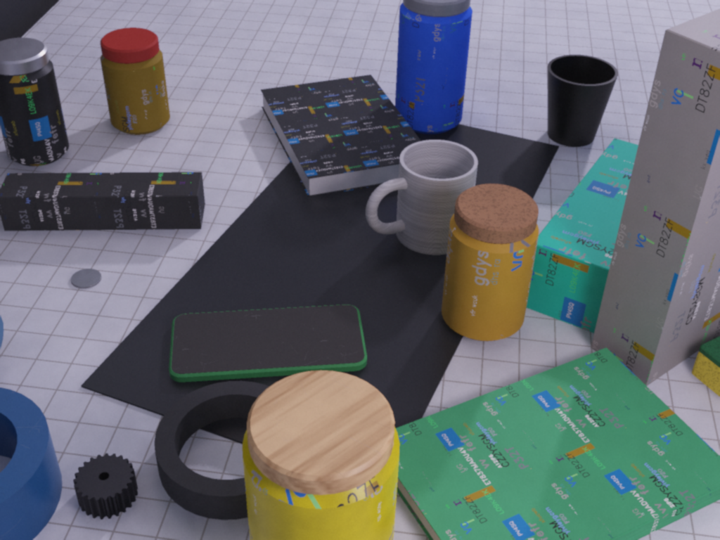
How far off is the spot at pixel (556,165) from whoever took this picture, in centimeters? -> 95.7cm
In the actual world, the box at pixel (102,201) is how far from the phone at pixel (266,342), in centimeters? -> 22.6cm
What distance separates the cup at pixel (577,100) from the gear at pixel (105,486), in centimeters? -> 60.4cm
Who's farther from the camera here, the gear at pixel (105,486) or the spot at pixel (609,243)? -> the spot at pixel (609,243)
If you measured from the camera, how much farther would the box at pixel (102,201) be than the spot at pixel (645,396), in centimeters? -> 15.8cm
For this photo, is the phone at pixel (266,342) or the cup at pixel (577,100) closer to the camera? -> the phone
